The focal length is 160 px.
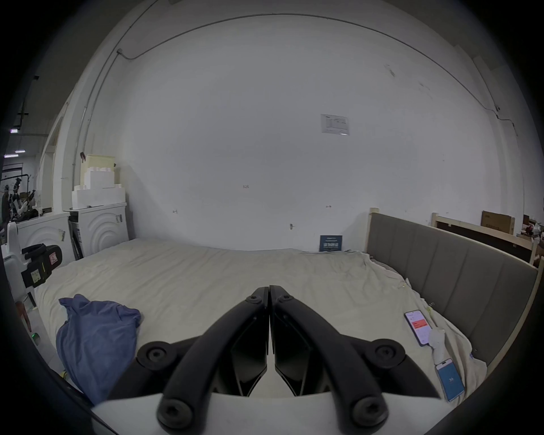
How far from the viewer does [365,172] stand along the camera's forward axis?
1.071 meters

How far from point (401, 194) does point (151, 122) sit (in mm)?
2428

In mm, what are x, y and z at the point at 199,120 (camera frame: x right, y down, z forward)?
(-609, -815, 1100)

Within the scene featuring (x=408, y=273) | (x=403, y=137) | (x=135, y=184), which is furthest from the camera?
(x=135, y=184)

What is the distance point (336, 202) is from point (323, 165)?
286 millimetres

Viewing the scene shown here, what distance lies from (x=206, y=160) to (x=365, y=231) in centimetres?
136.9

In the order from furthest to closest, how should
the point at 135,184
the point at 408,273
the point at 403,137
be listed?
the point at 135,184
the point at 403,137
the point at 408,273

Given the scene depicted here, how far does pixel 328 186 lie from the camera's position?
1.112 m

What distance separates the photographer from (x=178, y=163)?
3.833ft

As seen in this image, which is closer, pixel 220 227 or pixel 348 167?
pixel 348 167

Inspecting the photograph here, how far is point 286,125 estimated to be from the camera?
3.502ft

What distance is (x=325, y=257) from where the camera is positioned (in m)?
1.010

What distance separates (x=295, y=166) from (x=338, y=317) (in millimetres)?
966

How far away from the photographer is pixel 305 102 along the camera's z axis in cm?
102.6

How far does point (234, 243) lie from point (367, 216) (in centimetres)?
106.9

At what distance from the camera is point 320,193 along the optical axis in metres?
1.124

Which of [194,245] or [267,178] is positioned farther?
[194,245]

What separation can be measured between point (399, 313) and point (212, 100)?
1.778 m

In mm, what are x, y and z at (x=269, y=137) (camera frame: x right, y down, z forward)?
(-19, -594, 1091)

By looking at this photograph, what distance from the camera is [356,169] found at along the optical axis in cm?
107.6

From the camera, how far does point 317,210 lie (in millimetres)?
1144

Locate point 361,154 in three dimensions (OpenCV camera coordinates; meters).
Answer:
(0.680, -0.484, 1.055)

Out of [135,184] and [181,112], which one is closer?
[181,112]
